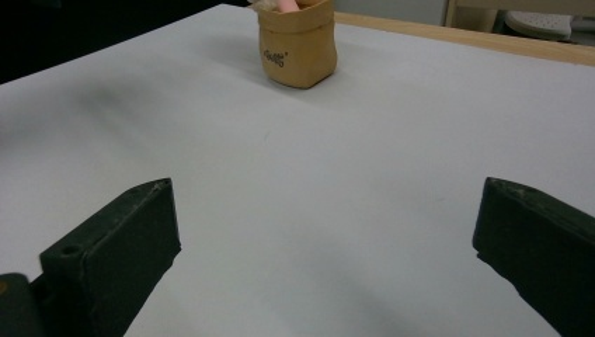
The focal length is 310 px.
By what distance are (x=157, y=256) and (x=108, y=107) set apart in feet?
1.142

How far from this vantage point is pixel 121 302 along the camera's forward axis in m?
0.065

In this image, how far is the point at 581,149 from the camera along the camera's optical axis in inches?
7.99

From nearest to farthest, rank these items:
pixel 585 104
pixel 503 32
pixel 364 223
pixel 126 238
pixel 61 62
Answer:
pixel 126 238, pixel 364 223, pixel 585 104, pixel 61 62, pixel 503 32

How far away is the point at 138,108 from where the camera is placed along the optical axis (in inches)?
13.47

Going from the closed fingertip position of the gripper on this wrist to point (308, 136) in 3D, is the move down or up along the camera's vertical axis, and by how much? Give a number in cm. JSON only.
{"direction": "up", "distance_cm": 3.3}

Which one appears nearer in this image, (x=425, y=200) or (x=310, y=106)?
(x=425, y=200)

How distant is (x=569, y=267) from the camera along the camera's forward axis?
0.067m

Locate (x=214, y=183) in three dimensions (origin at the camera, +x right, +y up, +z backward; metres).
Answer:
(-0.063, -0.011, -0.232)

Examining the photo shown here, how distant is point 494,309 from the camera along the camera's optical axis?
0.140m

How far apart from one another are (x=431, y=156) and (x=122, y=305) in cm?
20.7

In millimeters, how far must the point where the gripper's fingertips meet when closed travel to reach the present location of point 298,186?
105

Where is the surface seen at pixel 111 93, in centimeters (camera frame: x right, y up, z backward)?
(-23.5, 9.5, -38.5)

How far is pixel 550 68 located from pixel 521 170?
0.511 ft

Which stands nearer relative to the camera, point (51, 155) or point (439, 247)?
point (439, 247)

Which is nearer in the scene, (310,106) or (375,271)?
(375,271)

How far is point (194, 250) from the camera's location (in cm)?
18.9

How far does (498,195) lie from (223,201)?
172 mm

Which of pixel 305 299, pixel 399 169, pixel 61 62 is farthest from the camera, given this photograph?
pixel 61 62

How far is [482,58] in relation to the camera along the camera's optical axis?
31.4 cm

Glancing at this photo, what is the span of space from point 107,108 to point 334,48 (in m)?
0.268

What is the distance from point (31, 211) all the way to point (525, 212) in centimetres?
31.3

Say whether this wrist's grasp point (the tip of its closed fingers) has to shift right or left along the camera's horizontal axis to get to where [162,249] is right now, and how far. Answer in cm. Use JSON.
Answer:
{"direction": "left", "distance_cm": 4.4}

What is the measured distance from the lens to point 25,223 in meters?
0.229

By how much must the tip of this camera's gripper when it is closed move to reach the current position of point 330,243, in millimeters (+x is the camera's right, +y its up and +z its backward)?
(11, -38, -66)

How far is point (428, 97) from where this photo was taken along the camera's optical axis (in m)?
0.275

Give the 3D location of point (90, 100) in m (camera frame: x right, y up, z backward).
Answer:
(-0.257, 0.084, -0.377)
